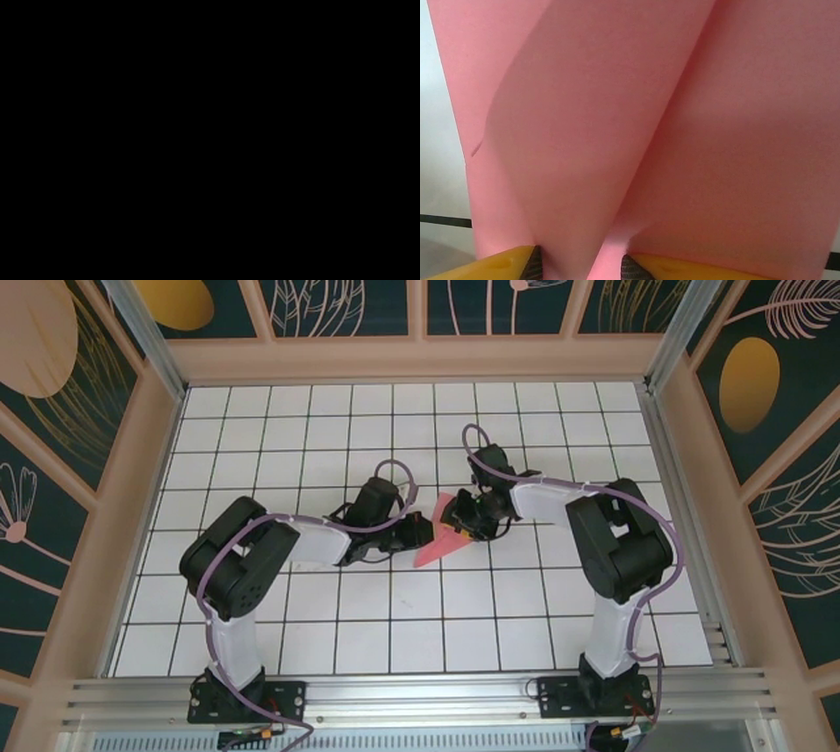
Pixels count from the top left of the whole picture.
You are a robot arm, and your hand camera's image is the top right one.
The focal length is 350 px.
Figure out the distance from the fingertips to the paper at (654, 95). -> 2.1 in
